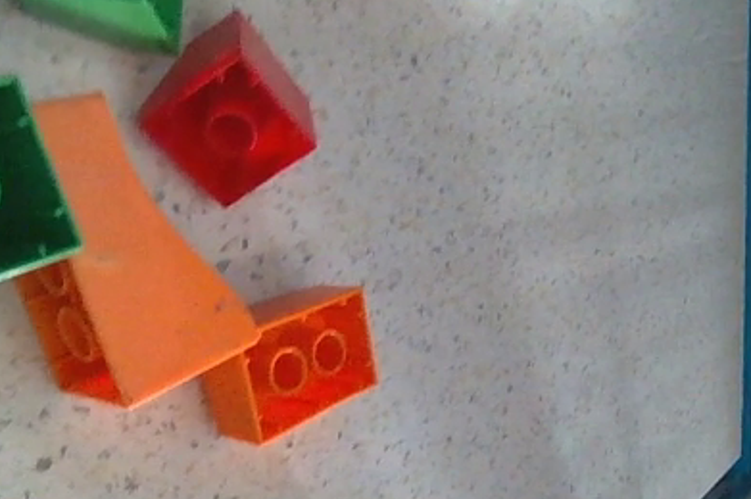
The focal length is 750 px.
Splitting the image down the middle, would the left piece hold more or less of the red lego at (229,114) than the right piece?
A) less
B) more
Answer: B) more
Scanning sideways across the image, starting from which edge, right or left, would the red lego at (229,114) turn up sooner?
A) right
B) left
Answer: B) left
